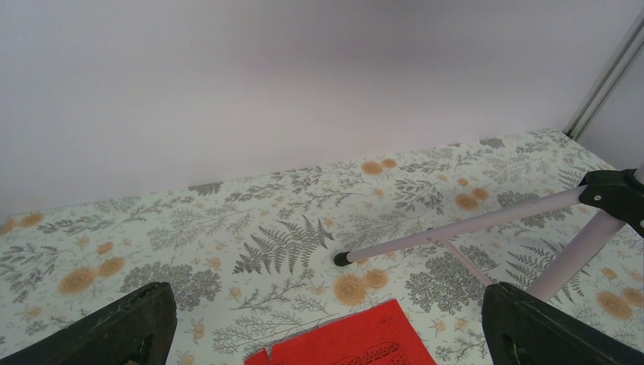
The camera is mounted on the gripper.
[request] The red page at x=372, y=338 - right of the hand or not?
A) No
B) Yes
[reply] B)
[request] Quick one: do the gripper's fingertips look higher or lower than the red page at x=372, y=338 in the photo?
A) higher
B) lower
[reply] A)
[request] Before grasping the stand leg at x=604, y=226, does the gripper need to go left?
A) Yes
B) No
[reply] B)
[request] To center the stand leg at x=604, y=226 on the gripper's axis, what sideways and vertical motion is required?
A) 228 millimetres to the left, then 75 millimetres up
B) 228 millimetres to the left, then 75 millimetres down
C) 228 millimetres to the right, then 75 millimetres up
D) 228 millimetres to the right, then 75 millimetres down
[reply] D)
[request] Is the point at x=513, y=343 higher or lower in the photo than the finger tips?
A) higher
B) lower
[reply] B)
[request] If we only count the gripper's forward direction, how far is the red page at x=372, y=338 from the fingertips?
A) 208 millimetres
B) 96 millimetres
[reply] A)
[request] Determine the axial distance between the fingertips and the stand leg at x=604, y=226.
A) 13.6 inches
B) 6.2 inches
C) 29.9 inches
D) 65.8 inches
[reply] B)
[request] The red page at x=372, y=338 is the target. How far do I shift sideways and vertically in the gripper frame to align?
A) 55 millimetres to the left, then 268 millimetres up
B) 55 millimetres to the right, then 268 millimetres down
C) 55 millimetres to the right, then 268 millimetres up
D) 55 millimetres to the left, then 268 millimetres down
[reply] B)
